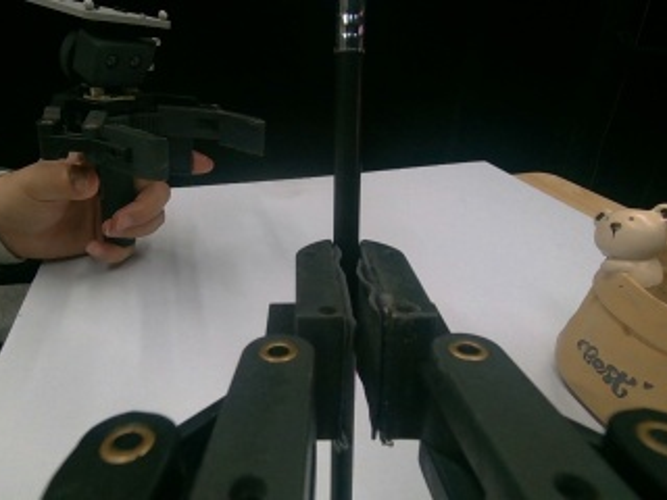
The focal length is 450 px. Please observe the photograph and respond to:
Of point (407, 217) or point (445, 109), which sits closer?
point (407, 217)

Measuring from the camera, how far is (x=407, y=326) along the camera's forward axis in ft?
0.226

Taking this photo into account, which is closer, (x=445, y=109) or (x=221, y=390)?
(x=221, y=390)

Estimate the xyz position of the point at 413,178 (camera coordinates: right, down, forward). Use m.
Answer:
(0.093, -0.085, 0.539)

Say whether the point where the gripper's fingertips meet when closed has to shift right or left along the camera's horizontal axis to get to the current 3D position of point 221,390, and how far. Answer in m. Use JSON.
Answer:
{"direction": "left", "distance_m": 0.062}

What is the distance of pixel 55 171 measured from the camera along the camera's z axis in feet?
0.924

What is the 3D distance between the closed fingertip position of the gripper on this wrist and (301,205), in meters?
0.348

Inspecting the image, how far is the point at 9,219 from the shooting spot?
0.310 meters

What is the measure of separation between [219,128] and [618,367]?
0.905ft

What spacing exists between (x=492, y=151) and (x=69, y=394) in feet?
4.196

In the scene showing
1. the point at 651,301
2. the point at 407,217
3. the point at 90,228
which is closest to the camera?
the point at 651,301

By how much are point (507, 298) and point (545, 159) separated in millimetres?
1192

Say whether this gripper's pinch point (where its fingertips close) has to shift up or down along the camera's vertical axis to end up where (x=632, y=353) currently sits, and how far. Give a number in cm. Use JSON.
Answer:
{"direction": "down", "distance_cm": 3.9}

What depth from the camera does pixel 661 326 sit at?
0.193 metres

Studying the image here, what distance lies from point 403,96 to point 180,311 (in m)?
0.966

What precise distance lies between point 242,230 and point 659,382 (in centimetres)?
31.0

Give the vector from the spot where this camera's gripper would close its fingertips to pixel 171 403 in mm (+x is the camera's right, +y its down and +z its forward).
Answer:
(-86, 73, 116)

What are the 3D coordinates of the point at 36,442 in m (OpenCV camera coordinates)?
(-0.140, 0.091, 0.204)

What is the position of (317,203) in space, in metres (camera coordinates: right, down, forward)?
(-0.017, -0.048, 0.464)

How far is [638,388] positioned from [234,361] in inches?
7.85

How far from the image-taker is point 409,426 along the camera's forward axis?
78mm

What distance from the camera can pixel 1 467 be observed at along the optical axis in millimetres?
192

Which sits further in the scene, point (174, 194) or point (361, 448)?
point (174, 194)

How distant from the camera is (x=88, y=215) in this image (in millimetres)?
334

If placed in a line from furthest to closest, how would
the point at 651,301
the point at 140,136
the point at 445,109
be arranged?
the point at 445,109 → the point at 140,136 → the point at 651,301

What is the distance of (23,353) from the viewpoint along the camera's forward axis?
25.5 centimetres

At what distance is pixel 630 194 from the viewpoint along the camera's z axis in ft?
4.391
